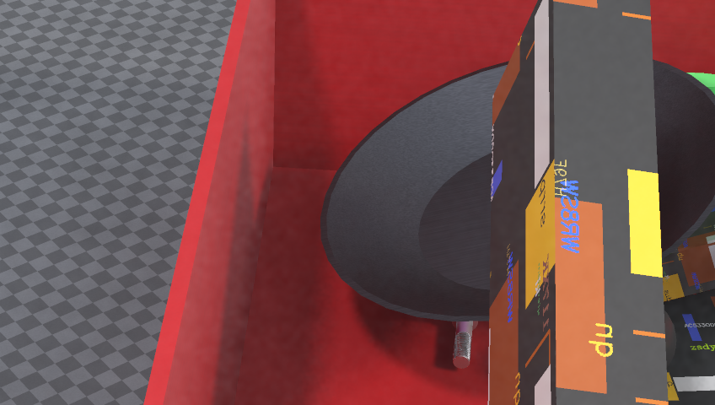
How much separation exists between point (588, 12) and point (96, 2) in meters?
0.494

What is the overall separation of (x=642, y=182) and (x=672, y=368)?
0.195 m

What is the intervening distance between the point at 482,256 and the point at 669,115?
0.108 meters

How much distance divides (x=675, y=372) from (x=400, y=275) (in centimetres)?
13.6

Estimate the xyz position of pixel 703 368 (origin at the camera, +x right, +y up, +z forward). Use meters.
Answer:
(0.157, -0.075, 0.732)

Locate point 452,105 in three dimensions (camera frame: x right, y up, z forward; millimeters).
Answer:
(46, 46, 777)

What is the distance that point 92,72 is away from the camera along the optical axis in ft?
3.111

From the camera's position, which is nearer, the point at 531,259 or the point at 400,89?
the point at 531,259

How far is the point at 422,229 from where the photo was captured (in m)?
0.733

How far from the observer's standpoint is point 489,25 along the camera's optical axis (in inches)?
32.06

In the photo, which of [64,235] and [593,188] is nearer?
[593,188]

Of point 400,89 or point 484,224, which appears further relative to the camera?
point 400,89

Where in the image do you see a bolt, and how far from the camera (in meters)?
(463, 342), 0.742 meters

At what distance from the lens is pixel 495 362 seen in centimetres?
60.3

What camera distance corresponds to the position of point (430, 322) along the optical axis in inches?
30.28

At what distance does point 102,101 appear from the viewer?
3.026ft

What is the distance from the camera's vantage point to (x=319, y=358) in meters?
0.745

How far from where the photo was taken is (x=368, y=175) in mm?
753
